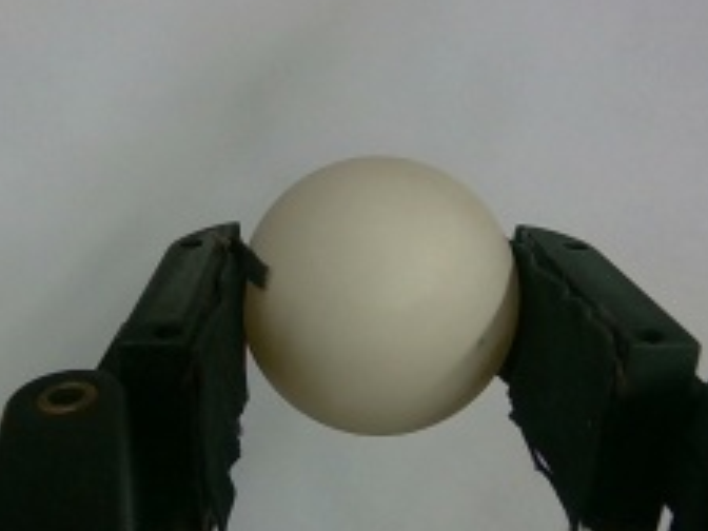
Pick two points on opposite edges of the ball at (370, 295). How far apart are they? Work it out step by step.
Physical span ~ 3.7 cm
Edge pixels: (244, 295), (516, 295)
Apparent span = 516 - 244 = 272 px
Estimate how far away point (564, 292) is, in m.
0.076
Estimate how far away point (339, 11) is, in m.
0.271
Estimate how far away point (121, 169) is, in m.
0.251
